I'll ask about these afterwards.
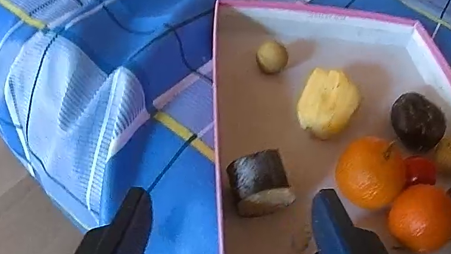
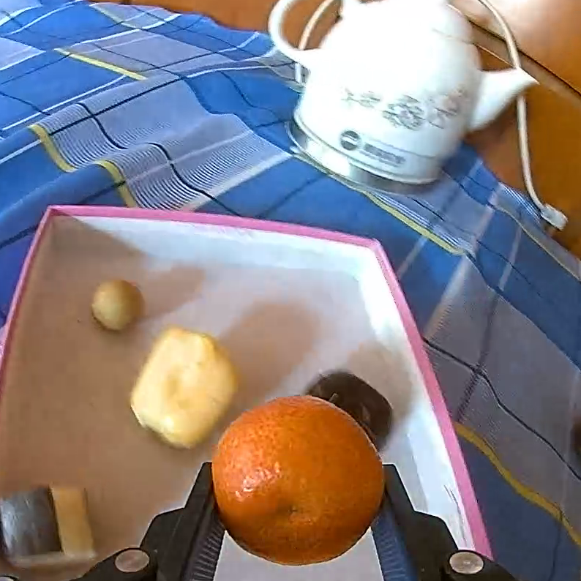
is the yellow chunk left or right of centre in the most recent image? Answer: left
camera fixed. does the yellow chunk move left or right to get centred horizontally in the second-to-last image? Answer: left
